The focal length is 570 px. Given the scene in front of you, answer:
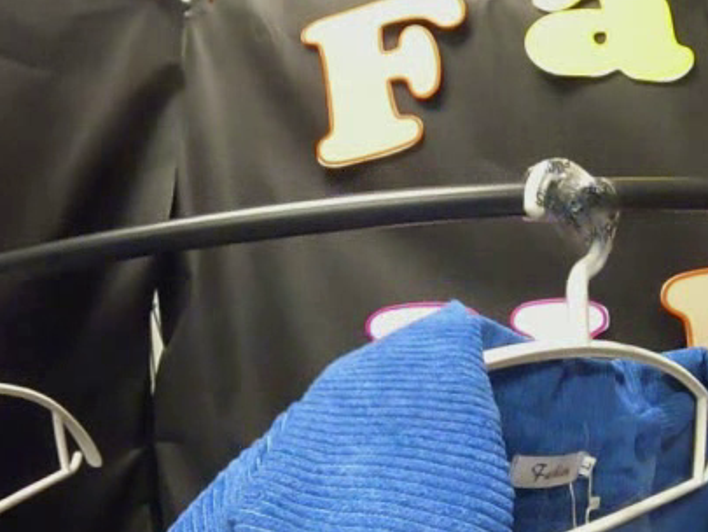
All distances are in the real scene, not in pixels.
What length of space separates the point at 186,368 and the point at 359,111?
48.7 centimetres

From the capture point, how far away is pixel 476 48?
701mm

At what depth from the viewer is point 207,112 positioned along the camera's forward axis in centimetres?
86.0

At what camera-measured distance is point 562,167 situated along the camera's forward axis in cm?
22.8

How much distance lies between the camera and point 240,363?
0.775 m

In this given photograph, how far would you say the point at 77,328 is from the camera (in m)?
0.661

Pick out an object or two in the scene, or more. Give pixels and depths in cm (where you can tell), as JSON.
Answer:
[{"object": "blue garment", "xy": [381, 506]}, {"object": "black rail", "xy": [240, 224], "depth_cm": 24.6}]

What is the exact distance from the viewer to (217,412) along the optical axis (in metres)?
0.771

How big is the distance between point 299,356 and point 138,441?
295 millimetres

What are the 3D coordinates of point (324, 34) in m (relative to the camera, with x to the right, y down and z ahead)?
(-0.049, -0.409, 0.797)

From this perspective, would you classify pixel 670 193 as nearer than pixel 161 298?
Yes

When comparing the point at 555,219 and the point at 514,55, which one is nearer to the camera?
the point at 555,219

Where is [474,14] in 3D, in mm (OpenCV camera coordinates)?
(160, -409, 707)

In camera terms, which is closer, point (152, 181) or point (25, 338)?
point (25, 338)

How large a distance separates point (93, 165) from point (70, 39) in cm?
20.8

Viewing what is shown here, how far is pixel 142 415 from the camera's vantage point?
772mm

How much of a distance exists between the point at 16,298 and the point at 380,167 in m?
0.492

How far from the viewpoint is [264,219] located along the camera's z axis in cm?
24.4
